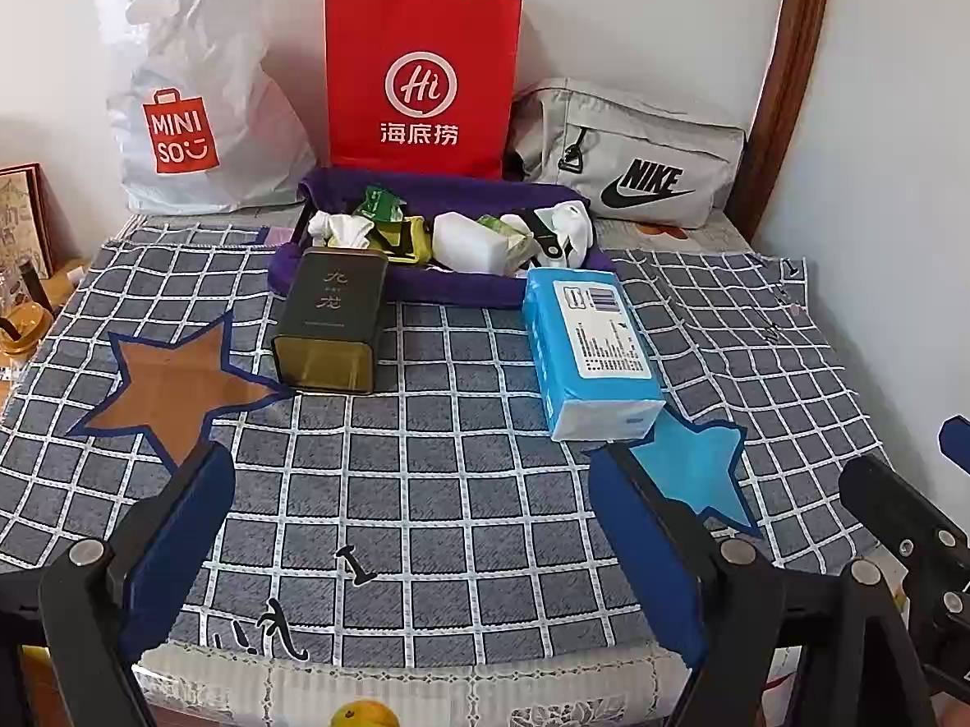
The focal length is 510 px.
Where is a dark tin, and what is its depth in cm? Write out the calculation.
Location: (330, 321)
Edge pixels: (281, 314), (379, 325)
Size in the image = sqrt((379 - 281)**2 + (325 - 314)**2) = 99 px
Physical size ~ 7.8 cm
Depth = focal length * physical size / size in the image = 510 * 7.8 / 99 = 40.2 cm
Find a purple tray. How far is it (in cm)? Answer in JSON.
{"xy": [475, 287], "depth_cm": 48.4}
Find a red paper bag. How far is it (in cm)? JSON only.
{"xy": [420, 79], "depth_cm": 55.6}
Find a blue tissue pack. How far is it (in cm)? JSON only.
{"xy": [589, 354], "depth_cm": 38.0}
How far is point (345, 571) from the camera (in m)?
0.297
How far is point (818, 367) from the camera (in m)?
0.452
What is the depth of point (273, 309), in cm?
47.5
